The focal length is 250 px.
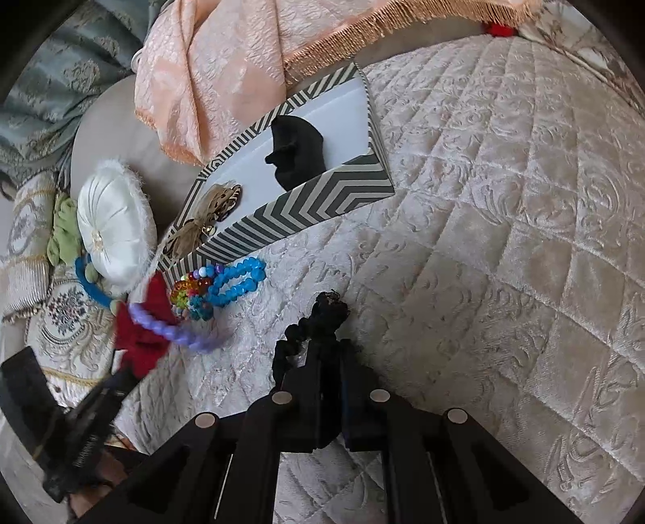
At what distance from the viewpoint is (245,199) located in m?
0.27

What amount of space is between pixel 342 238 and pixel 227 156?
32.4 cm

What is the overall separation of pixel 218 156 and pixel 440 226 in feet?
1.27

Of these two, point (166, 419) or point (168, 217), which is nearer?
point (166, 419)

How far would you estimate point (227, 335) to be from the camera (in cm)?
18.8

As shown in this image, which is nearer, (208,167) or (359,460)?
(359,460)

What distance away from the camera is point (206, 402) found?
0.17 meters

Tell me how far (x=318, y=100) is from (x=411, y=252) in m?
0.28

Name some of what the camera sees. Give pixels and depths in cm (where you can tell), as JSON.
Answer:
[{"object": "blue scrunchie", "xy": [86, 283]}, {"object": "box", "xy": [298, 213], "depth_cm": 16.1}, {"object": "black scrunchie", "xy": [314, 323], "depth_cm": 12.5}, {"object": "quilted cream bedspread", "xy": [504, 241], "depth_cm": 9.2}, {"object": "round white cushion", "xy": [115, 233], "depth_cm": 45.6}]

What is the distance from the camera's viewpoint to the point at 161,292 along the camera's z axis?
135 mm

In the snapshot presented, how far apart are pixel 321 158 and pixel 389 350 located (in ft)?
0.49

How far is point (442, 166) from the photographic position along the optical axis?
13.1 cm

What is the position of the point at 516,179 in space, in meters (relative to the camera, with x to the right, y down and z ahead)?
(0.104, -0.058, 0.096)

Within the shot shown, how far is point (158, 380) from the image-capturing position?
244 millimetres

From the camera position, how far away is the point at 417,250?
0.12 meters

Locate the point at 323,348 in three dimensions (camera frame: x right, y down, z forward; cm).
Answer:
(-0.1, 2.9, 11.0)

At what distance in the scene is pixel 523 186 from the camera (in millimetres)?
93

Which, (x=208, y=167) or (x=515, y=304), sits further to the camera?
(x=208, y=167)
